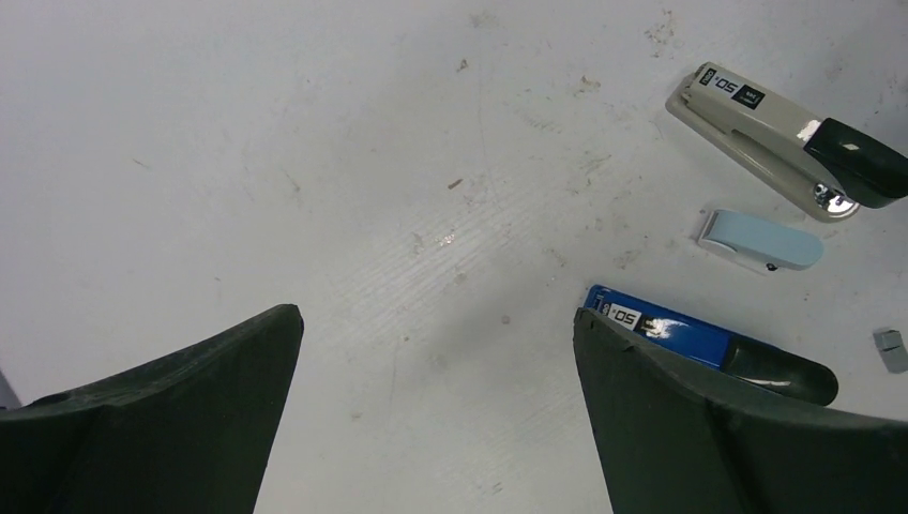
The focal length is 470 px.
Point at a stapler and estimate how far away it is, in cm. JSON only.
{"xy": [830, 168], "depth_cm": 29.0}
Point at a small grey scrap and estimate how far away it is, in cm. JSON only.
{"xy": [887, 337], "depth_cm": 32.6}
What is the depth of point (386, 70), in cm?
36.3
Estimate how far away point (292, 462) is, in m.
0.361
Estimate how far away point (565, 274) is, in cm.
34.9
